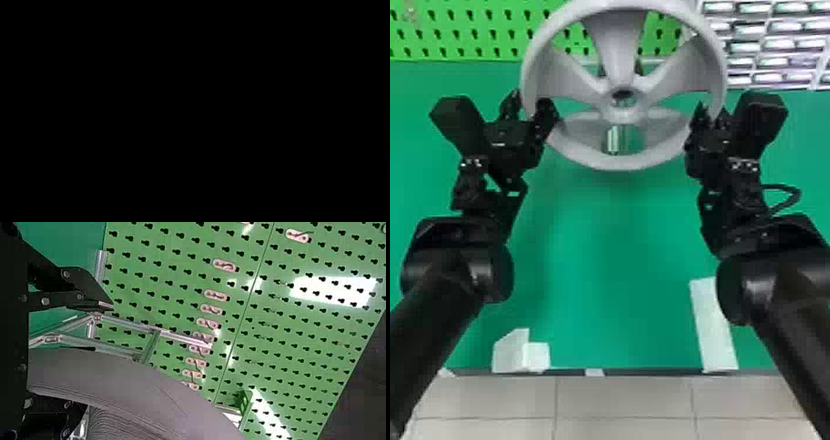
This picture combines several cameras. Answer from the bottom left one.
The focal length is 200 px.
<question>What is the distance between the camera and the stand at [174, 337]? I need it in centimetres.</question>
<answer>The stand at [174, 337] sits about 67.7 centimetres away.</answer>
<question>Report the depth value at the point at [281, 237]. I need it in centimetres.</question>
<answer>Estimated at 62.6 centimetres.</answer>
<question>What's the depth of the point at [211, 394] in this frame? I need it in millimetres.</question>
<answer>Its depth is about 755 millimetres.</answer>
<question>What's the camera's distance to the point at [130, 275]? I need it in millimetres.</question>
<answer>Its depth is about 629 millimetres.</answer>
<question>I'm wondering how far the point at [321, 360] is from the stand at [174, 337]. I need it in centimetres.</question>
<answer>About 56.8 centimetres.</answer>
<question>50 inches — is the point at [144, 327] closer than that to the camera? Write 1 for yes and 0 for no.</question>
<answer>1</answer>
